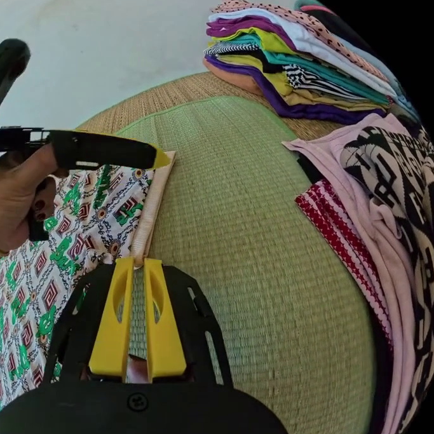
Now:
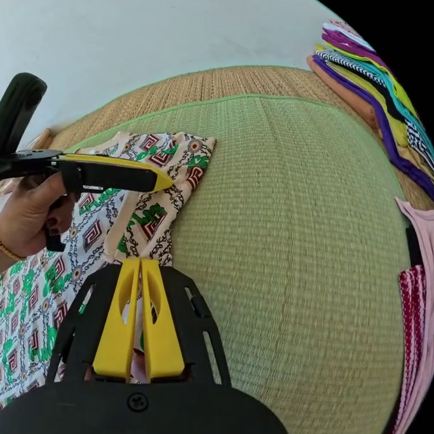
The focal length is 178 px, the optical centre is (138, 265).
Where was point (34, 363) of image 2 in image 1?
[14, 382]
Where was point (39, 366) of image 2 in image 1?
[18, 383]
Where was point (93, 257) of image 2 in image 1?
[43, 280]
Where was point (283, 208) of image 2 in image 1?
[165, 197]
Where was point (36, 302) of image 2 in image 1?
[8, 332]
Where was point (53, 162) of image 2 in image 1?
moved
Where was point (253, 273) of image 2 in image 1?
[146, 251]
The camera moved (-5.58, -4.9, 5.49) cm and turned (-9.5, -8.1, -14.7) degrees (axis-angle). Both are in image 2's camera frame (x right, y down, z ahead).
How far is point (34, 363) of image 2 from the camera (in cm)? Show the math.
Same point in image 1: (14, 382)
Lens distortion: too large to triangulate
Estimated depth: about 22.8 cm
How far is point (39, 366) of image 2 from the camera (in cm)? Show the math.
Same point in image 1: (18, 383)
Lens distortion: too large to triangulate
Estimated depth: about 22.0 cm
